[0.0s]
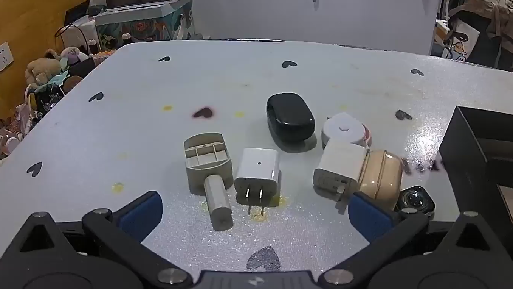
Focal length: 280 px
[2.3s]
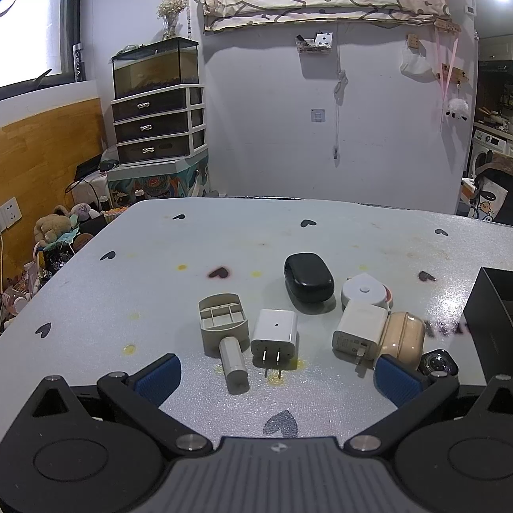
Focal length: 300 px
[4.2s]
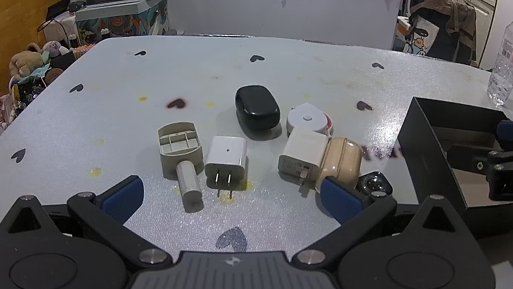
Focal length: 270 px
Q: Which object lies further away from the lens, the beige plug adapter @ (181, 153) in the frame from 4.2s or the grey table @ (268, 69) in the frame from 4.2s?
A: grey table
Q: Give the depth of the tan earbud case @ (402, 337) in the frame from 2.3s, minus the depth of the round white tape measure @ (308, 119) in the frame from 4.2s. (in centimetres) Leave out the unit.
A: -8.2
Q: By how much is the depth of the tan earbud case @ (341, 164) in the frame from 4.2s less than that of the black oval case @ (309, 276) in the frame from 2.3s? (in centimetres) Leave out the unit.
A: 9.3
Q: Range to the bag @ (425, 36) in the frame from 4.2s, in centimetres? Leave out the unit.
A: 102.6
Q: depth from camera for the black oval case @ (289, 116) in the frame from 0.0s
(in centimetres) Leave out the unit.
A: 32.7
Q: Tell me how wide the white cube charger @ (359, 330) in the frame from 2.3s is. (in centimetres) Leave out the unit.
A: 4.3
